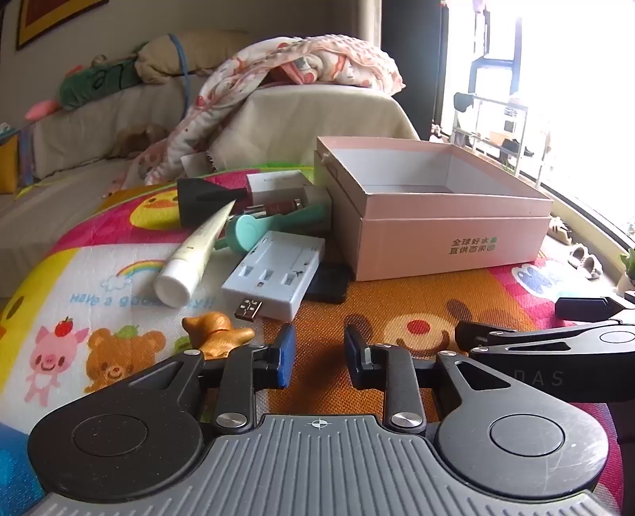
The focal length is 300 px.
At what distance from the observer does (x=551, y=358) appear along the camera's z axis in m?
0.09

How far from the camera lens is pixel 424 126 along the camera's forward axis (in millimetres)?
989

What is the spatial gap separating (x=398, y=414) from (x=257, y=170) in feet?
1.35

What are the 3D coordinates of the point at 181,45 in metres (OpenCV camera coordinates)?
(-0.490, -0.773, 0.765)

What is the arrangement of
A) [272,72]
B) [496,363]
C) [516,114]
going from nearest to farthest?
[496,363] < [272,72] < [516,114]

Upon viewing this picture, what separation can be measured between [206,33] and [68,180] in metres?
0.72

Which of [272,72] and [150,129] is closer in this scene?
[272,72]

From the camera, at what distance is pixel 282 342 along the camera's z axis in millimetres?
114

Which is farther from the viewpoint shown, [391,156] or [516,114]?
[516,114]

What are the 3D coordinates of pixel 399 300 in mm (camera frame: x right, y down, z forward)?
(57, 27, 201)

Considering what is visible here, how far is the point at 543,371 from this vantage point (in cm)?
9.5

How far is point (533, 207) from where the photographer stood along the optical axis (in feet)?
0.68

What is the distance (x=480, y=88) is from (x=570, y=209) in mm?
1705

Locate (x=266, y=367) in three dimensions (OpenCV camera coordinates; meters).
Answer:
(-0.018, 0.037, 0.098)

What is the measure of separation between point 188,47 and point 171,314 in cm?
106.2

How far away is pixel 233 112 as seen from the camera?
46.6 centimetres

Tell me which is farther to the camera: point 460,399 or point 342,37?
point 342,37

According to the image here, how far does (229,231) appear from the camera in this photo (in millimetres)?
213

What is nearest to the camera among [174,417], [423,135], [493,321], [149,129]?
[174,417]

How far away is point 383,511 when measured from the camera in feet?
0.12

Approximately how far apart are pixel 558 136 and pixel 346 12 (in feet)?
6.38

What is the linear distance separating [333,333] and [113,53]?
4.708ft

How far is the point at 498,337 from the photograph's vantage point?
0.13 metres
